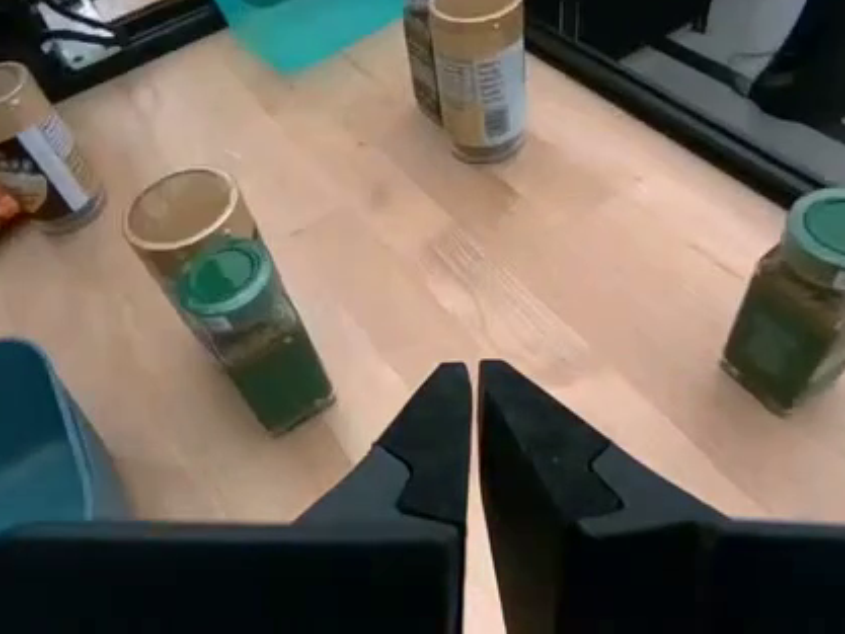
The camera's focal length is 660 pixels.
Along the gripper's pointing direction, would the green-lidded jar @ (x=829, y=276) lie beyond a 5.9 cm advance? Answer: Yes
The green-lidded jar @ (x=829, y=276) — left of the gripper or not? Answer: No
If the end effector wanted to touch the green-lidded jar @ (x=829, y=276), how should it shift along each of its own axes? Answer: Right 15.1 cm, down 3.3 cm, forward 13.8 cm
